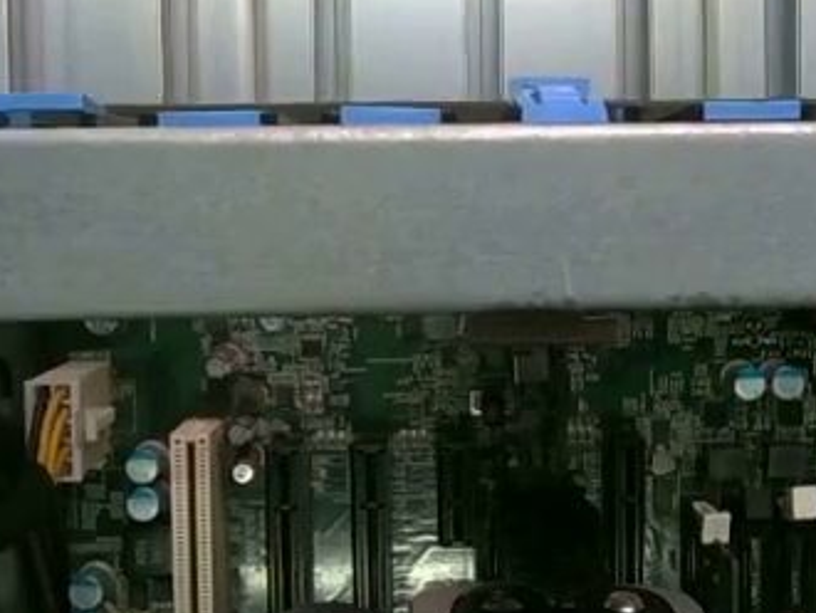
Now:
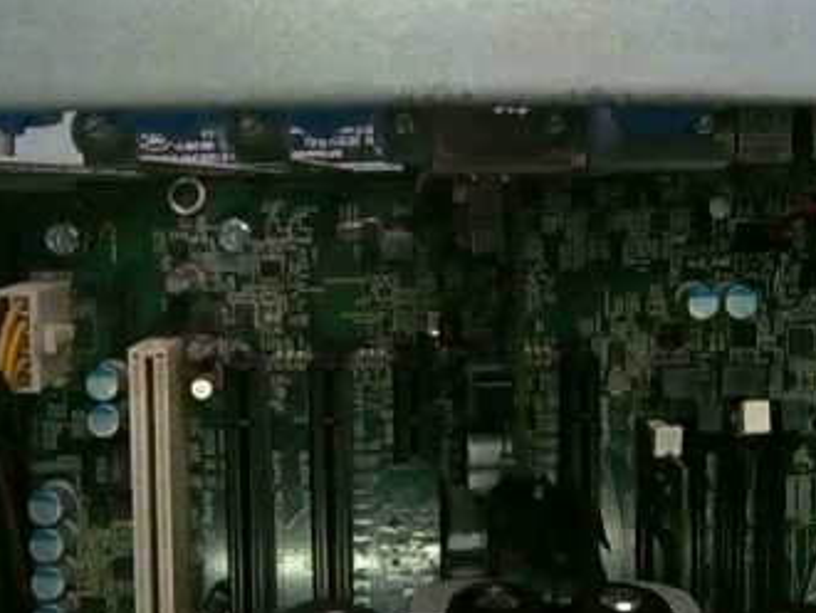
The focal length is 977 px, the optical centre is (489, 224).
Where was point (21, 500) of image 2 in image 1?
[61, 590]
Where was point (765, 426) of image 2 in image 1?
[814, 512]
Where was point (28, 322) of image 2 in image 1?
[69, 410]
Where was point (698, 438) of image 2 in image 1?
[746, 525]
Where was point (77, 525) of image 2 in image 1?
[117, 607]
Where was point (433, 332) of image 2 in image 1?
[476, 412]
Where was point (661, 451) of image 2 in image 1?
[709, 537]
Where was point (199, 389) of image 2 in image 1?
[240, 473]
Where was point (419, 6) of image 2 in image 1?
[516, 208]
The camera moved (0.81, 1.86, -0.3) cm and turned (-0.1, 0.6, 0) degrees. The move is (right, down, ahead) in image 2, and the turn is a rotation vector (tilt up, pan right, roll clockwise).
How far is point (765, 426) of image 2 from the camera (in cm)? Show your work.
In image 1: (814, 512)
Lens distortion: small
With the camera's turn undone = (814, 512) rotated by (0.1, -0.6, 0) degrees = (803, 509)
Parallax in y = 509 - 426 = 83 px
Pixels from centre = 509 - 224 = 285 px
Depth = (focal length * move down - pixels from centre * move ahead) / parallax = (977 * 1.86 - 285 * (-0.3)) / 83 = (1817.22 - (-85.5)) / 83 = 1902.72 / 83 = 22.9 cm
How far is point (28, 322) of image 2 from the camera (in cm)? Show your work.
In image 1: (69, 410)
Lens distortion: small
With the camera's turn undone = (69, 410) rotated by (0.1, -0.6, 0) degrees = (57, 409)
Parallax in y = 409 - 322 = 87 px
Pixels from centre = 409 - 224 = 185 px
Depth = (focal length * move down - pixels from centre * move ahead) / parallax = (977 * 1.86 - 185 * (-0.3)) / 87 = (1817.22 - (-55.5)) / 87 = 1872.72 / 87 = 21.5 cm
